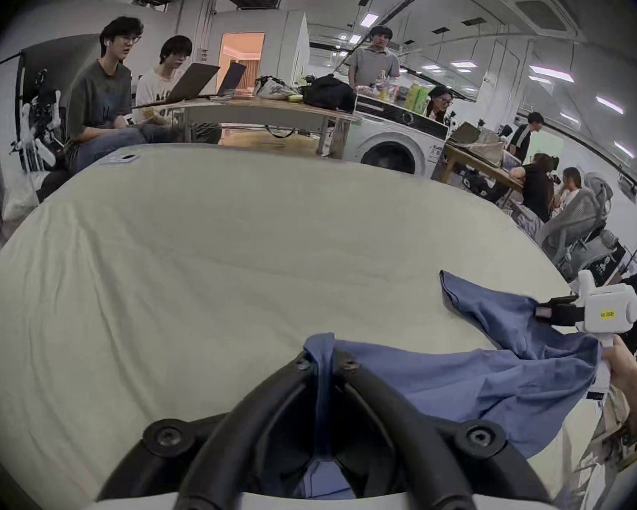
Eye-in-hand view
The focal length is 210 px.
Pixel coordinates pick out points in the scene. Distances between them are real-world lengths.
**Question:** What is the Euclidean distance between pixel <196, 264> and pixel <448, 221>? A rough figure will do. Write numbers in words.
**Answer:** Sixty-two centimetres.

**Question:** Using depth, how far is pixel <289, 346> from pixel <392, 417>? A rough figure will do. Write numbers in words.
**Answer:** Seventeen centimetres.

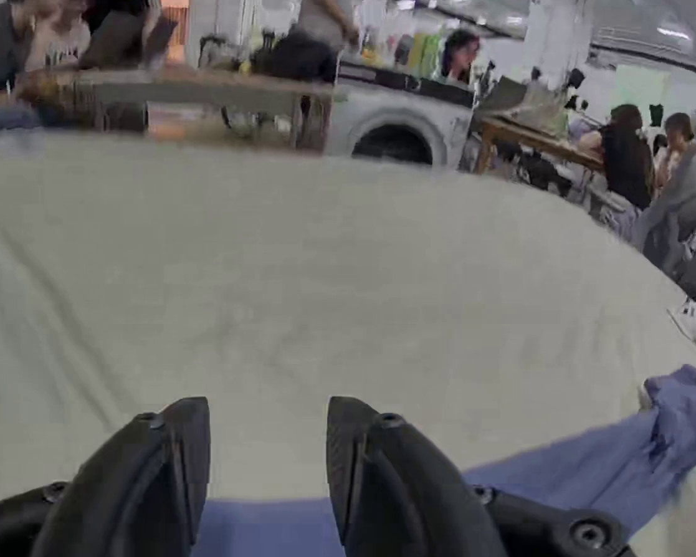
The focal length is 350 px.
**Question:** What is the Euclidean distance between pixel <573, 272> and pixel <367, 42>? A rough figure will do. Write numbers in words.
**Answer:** One hundred twenty-seven centimetres.

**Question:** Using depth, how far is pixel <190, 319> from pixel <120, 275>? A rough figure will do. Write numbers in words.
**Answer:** Eleven centimetres.

